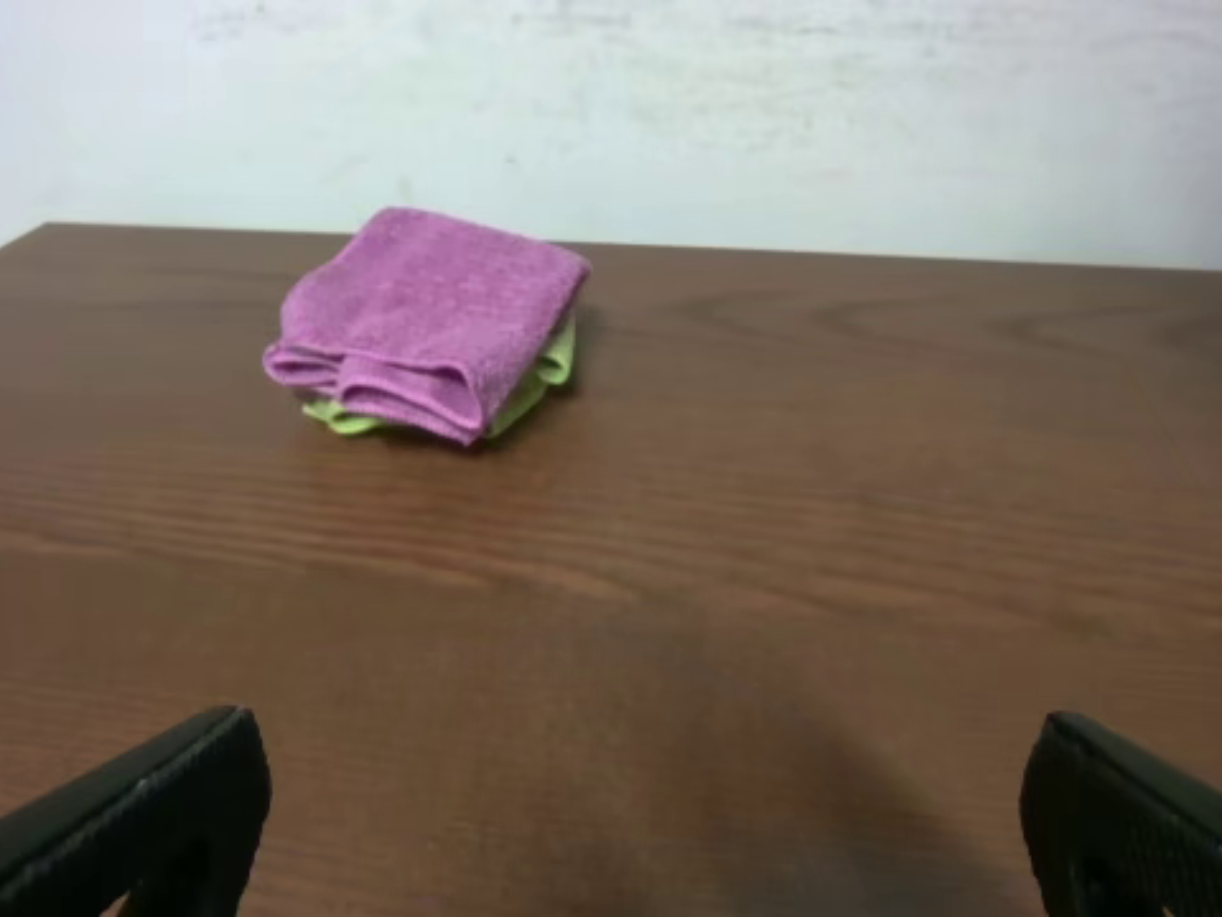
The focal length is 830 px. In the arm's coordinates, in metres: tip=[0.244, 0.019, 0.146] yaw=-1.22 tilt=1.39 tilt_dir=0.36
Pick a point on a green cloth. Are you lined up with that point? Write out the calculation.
Green cloth: at (556, 365)
Where the gripper would land if it went straight down: below the image
Error right in the image: about -0.043 m
Error up in the image: about 0.308 m
Image right, in the arm's axes = (cos(yaw), sin(yaw)) = (cos(-1.22), sin(-1.22)) = (0.344, -0.939)
Image up, in the arm's axes = (-sin(yaw), cos(yaw)) = (0.939, 0.344)
Move = error right * image right + error up * image up = -0.043 * (0.344, -0.939) + 0.308 * (0.939, 0.344) = (0.274, 0.146) m
Target = tip + move = (0.244, 0.019) + (0.274, 0.146) = (0.518, 0.165) m
Length of the move = sqrt(0.274^2 + 0.146^2) = 0.310 m
Lined up (within 0.02 m)? 0.310 >= 0.02, so no
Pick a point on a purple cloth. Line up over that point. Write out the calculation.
Purple cloth: at (418, 319)
Where the gripper would land if it went straight down: below the image
Error right in the image: about -0.107 m
Error up in the image: about 0.302 m
Image right, in the arm's axes = (cos(yaw), sin(yaw)) = (cos(-1.22), sin(-1.22)) = (0.344, -0.939)
Image up, in the arm's axes = (-sin(yaw), cos(yaw)) = (0.939, 0.344)
Move = error right * image right + error up * image up = -0.107 * (0.344, -0.939) + 0.302 * (0.939, 0.344) = (0.247, 0.204) m
Target = tip + move = (0.244, 0.019) + (0.247, 0.204) = (0.491, 0.223) m
Length of the move = sqrt(0.247^2 + 0.204^2) = 0.320 m
Lined up already (within 0.02 m)? 0.320 >= 0.02, so no
